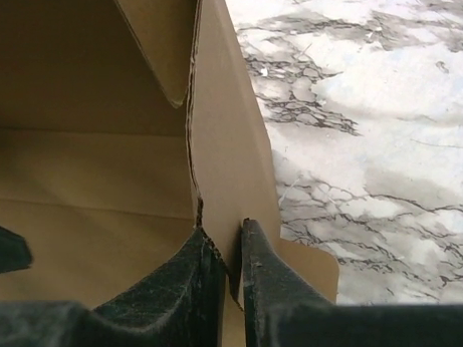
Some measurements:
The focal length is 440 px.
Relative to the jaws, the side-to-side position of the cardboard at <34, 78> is 12.4 cm left.
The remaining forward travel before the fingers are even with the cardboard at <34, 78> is 13.2 cm.
